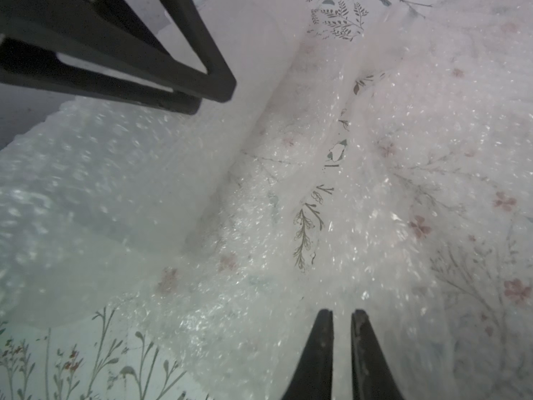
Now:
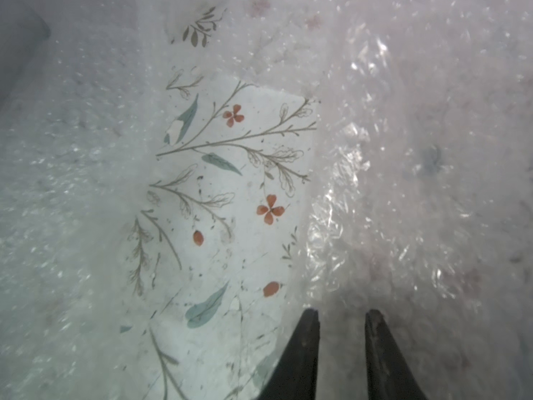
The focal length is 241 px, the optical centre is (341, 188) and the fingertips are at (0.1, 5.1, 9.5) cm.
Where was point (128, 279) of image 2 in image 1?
[291, 253]
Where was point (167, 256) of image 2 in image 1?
[326, 243]
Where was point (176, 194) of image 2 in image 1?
[333, 197]
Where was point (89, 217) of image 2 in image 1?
[273, 200]
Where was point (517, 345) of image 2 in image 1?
out of view
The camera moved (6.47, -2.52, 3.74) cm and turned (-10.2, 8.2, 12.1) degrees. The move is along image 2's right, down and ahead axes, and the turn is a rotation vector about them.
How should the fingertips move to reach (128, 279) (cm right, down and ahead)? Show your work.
Match in image 1: (291, 253)
Lens distortion: small
With the camera's turn undone = (291, 253) rotated by (10.2, -8.2, -12.1) degrees = (267, 223)
Disparity in x = 267 - 128 = 139 px
Pixels from centre = 267 - 341 = -74 px
Depth = (focal length * move right - pixels from centre * move ahead) / disparity = (241 * 6.47 - (-74) * 3.74) / 139 = (1559.27 - (-276.76)) / 139 = 1836.03 / 139 = 13.2 cm
Right of the camera ~ -11.7 cm
Down from the camera ~ 4.7 cm
Offset = (right, down, depth) - fingertips = (-11.7, 4.7, 13.2) - (0.1, 5.1, 9.5) = (-11.8, -0.4, 3.7) cm
Between the fingers? no
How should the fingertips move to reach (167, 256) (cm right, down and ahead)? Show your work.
Match in image 1: (326, 243)
Lens distortion: small
With the camera's turn undone = (326, 243) rotated by (10.2, -8.2, -12.1) degrees = (299, 205)
Disparity in x = 299 - 167 = 132 px
Pixels from centre = 299 - 341 = -42 px
Depth = (focal length * move right - pixels from centre * move ahead) / disparity = (241 * 6.47 - (-42) * 3.74) / 132 = (1559.27 - (-157.08)) / 132 = 1716.35 / 132 = 13.0 cm
Right of the camera ~ -9.4 cm
Down from the camera ~ 3.4 cm
Offset = (right, down, depth) - fingertips = (-9.4, 3.4, 13.0) - (0.1, 5.1, 9.5) = (-9.5, -1.7, 3.5) cm
Between the fingers? no
